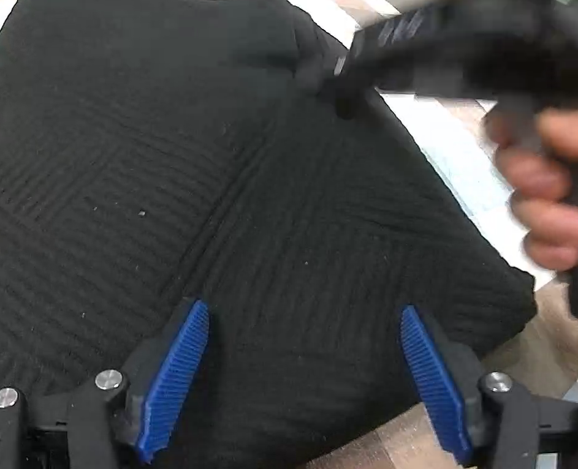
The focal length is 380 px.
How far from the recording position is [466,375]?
0.259ft

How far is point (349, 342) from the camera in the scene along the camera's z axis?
147 millimetres

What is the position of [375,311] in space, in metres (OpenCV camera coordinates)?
(0.037, 0.034, 0.158)

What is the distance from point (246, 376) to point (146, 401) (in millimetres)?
61

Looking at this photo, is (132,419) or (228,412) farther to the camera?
(228,412)

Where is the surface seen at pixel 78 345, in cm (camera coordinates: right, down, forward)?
(-7.7, 4.1, 11.9)

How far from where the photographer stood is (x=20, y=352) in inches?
4.31

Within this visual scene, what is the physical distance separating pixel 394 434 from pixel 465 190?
0.22 metres

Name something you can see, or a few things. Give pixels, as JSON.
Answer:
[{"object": "black ribbed knit garment", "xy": [169, 191]}]

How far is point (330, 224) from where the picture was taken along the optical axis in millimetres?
182

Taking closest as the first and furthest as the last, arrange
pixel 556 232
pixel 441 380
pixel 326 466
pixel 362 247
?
1. pixel 441 380
2. pixel 556 232
3. pixel 326 466
4. pixel 362 247

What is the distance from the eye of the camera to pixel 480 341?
16.2 cm

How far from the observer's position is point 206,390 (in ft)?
0.41

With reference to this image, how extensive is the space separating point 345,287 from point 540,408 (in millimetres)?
103

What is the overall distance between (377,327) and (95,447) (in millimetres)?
123

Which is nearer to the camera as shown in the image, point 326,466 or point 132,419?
point 132,419

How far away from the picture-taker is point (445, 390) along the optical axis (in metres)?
0.08

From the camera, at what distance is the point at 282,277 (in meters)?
0.16
